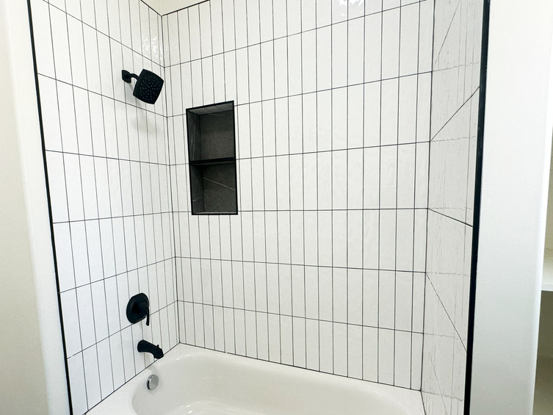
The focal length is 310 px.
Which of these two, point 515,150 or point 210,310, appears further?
point 210,310

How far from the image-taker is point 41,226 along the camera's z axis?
41.6 inches

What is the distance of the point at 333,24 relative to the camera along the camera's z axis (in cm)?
145

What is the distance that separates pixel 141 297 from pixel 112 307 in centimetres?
17

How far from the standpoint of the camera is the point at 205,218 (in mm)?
1733

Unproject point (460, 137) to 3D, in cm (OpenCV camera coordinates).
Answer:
(45, -17, 81)

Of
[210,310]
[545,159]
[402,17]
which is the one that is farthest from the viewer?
[210,310]

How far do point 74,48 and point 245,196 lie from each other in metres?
0.97

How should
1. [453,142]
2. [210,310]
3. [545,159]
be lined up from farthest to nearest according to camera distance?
[210,310] → [453,142] → [545,159]

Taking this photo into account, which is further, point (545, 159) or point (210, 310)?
point (210, 310)

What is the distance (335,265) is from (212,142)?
98 centimetres

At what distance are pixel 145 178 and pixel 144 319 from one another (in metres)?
0.76

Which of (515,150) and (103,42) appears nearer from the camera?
(515,150)

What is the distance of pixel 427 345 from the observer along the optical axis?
129 centimetres

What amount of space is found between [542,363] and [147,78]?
1.97m

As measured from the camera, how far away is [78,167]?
121 centimetres

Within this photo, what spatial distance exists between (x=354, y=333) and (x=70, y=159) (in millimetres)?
1473

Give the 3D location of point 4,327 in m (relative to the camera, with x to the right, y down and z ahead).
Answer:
(-1.10, 0.49, 1.12)

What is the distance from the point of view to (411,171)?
54.2 inches

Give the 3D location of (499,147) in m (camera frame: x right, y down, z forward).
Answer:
(0.41, -0.11, 0.63)

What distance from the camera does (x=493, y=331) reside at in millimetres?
642

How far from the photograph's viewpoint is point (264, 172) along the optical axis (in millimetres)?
1595

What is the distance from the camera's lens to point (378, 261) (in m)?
1.44
